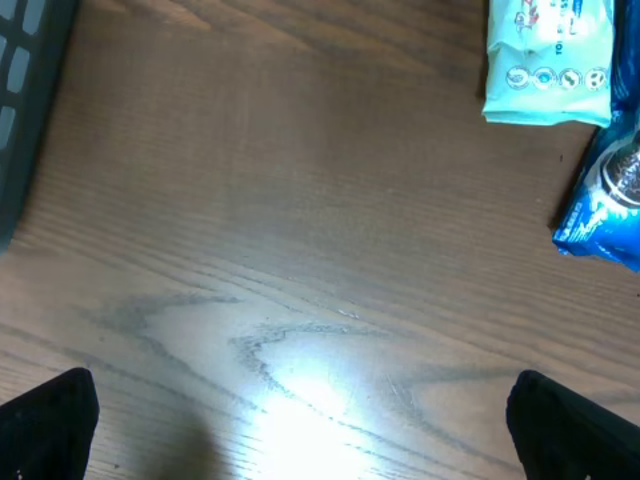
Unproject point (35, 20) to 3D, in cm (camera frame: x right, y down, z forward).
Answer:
(-17.5, -13.5, 25.4)

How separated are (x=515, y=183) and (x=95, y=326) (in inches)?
12.48

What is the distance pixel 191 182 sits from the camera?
304mm

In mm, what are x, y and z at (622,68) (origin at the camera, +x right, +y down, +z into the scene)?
(183, -104, 271)

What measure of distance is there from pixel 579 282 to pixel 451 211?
103 mm

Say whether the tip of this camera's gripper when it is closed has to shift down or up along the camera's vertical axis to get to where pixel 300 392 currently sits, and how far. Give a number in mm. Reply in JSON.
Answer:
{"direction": "down", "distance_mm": 76}

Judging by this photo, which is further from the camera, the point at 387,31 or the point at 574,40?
the point at 387,31

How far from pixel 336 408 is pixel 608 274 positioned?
214mm

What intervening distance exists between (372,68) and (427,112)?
0.159 ft

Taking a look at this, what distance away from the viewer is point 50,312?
12.07 inches

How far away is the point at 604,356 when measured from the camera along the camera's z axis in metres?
0.313

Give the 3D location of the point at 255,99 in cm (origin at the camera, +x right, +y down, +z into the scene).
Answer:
(-4.6, -9.9, 30.1)

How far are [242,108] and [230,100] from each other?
0.010m

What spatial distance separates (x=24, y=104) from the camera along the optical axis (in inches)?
10.50

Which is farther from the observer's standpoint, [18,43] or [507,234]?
[507,234]

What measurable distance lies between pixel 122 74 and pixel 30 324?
0.640 ft

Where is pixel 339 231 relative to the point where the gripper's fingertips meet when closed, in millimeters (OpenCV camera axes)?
(19, -40, 212)

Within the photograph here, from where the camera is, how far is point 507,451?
0.315 metres

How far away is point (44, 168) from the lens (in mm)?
301

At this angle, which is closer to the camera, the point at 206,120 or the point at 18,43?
the point at 18,43

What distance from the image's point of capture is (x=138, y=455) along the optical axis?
0.313 metres

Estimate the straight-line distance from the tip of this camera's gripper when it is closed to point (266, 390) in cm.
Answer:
23.1

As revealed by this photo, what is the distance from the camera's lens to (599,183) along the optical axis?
0.900 feet

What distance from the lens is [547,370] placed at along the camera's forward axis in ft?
1.027

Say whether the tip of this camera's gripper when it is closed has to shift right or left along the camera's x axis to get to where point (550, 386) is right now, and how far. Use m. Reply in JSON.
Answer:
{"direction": "right", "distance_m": 0.050}
